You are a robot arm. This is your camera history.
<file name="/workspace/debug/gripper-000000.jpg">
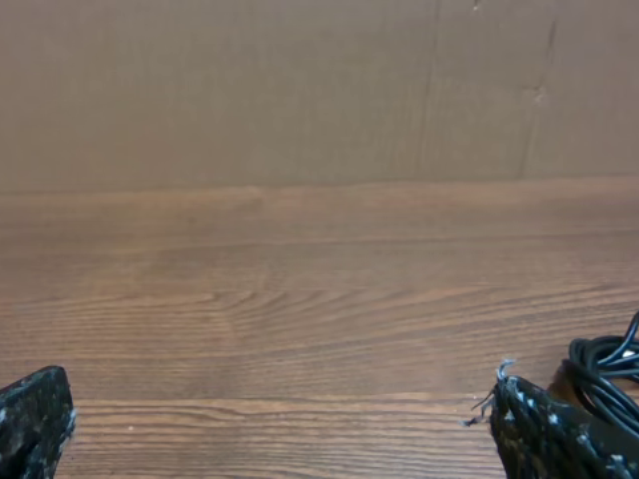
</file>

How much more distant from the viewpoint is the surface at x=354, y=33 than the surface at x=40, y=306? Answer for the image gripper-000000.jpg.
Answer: 0.15 meters
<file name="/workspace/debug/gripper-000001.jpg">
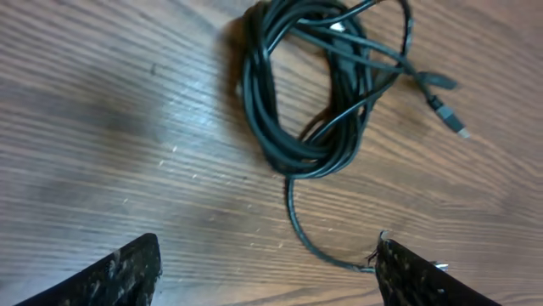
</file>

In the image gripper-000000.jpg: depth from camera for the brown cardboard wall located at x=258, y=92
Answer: 0.57 meters
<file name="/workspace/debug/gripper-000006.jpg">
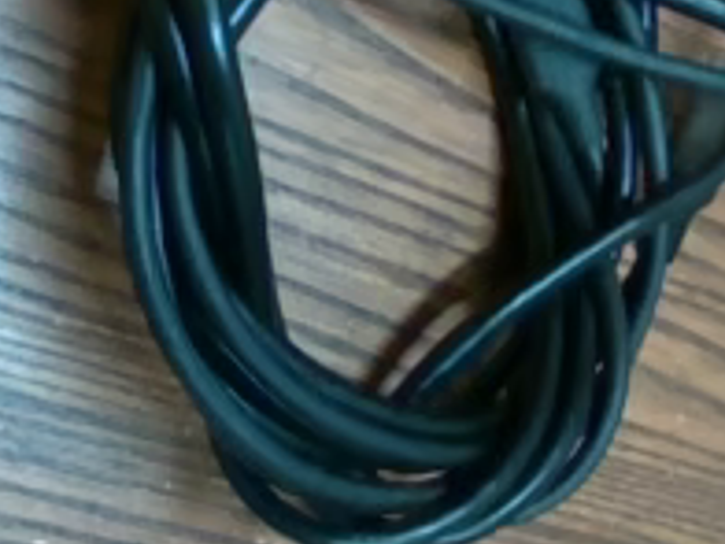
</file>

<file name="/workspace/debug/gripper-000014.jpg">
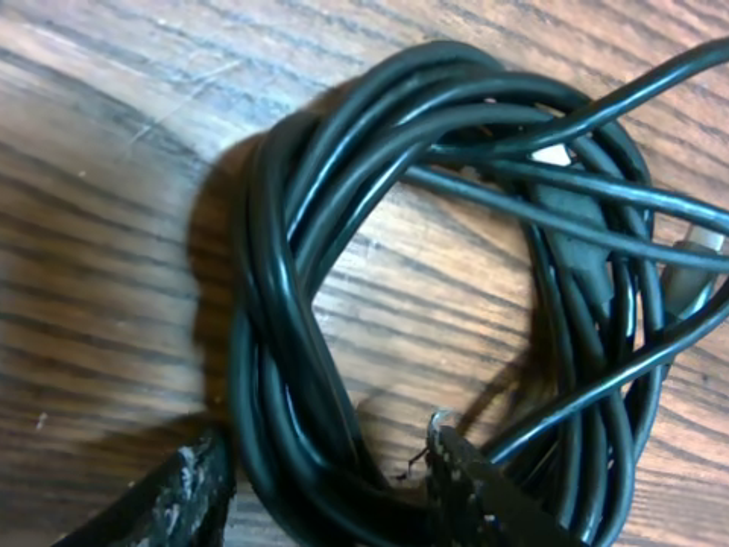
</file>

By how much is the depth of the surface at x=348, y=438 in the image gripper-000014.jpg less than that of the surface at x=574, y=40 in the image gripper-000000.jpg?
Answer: 0.46 meters
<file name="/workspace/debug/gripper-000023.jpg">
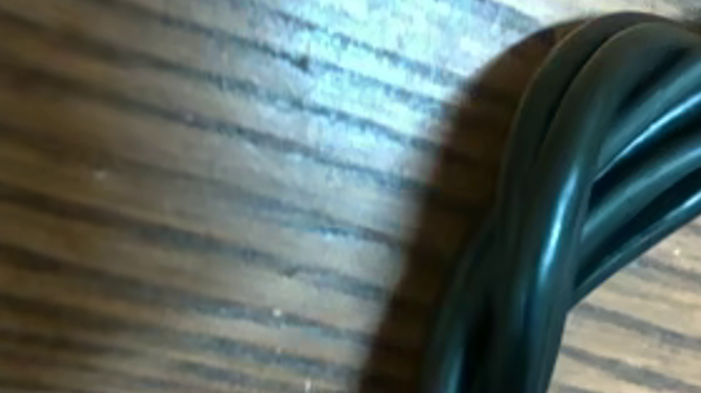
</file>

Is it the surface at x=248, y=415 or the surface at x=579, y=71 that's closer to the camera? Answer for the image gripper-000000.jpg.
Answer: the surface at x=248, y=415
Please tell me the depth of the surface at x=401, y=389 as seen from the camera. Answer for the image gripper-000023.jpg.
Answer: 0.10 meters
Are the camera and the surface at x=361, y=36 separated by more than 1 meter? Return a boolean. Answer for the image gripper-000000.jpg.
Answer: false
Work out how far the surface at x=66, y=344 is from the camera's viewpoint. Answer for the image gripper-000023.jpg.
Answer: 0.09 meters
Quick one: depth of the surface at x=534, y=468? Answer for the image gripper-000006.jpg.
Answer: 0.18 meters
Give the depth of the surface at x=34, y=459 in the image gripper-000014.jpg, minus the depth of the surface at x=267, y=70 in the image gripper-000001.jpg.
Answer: -0.06 meters
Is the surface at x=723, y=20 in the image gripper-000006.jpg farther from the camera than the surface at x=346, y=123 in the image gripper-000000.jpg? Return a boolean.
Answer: false
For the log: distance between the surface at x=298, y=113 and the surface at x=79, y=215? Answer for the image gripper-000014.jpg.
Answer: 0.04 meters
